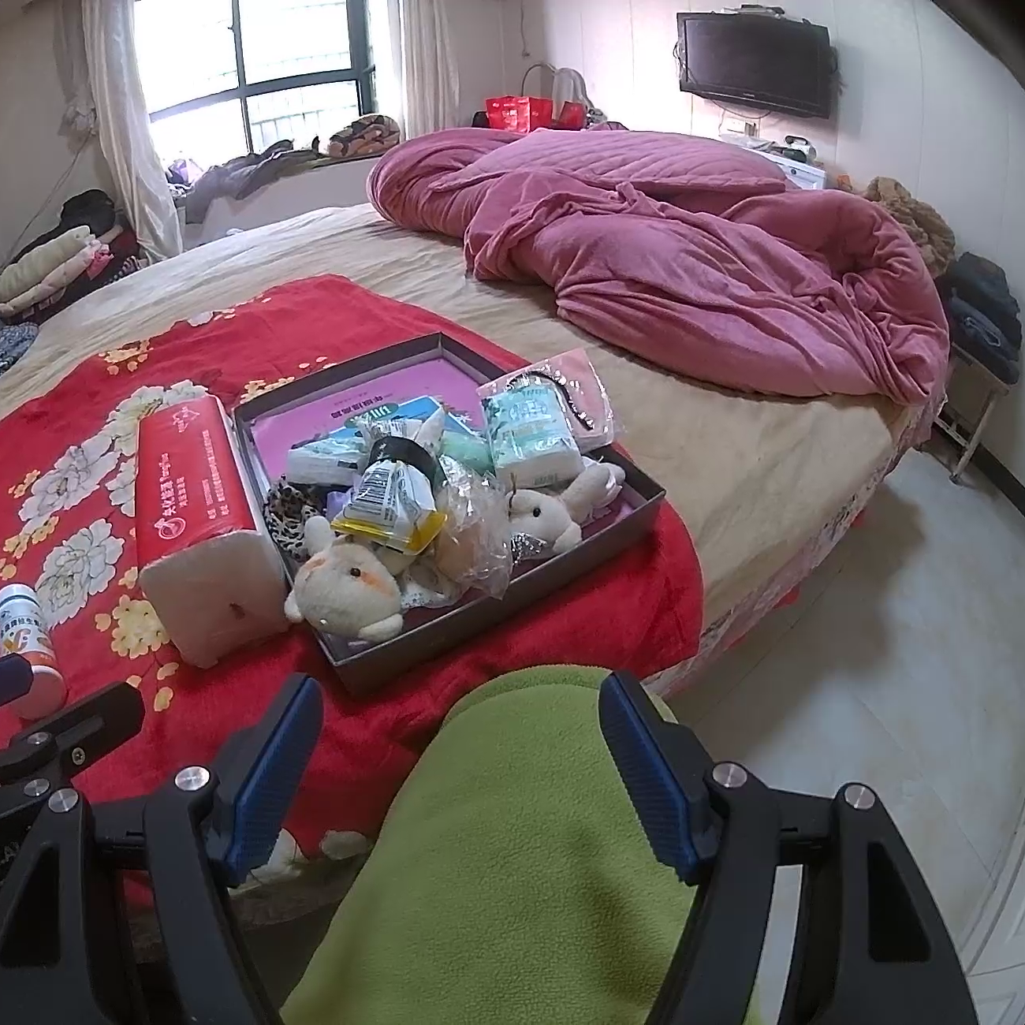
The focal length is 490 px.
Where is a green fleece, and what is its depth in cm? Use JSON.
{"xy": [510, 895], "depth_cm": 12.7}
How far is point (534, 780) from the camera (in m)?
0.17
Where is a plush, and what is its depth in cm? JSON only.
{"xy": [344, 592], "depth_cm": 22.8}
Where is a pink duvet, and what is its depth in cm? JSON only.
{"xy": [681, 251], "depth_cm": 43.1}
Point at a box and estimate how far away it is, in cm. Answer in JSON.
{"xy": [431, 364], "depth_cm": 46.8}
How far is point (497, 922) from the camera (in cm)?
11.9
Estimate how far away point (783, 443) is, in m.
0.39
